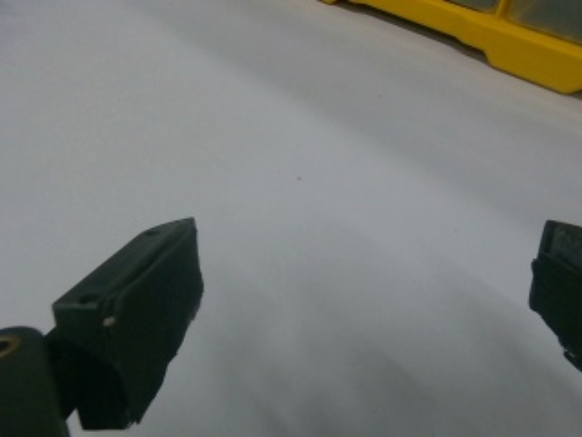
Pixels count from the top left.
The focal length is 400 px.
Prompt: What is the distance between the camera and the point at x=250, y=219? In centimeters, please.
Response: 16.9 centimeters

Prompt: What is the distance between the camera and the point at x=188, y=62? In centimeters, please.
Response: 25.5 centimeters

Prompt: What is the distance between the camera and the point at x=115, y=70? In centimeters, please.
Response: 24.9 centimeters

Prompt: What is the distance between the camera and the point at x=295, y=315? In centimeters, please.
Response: 13.9 centimeters

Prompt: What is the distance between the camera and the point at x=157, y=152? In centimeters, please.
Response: 19.8 centimeters

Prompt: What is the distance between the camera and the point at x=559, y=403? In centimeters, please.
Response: 11.6 centimeters

